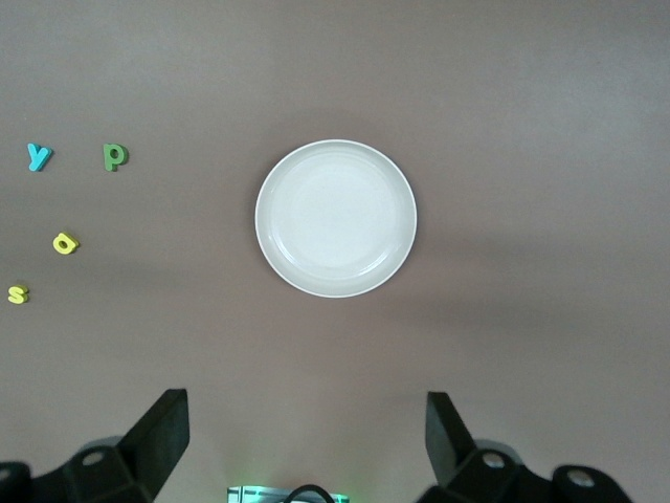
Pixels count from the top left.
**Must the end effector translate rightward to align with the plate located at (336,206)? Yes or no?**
Yes.

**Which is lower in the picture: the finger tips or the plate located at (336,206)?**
The finger tips.

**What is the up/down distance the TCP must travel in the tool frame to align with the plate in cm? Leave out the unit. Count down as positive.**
-7.7

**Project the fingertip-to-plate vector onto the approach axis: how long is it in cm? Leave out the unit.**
36.1

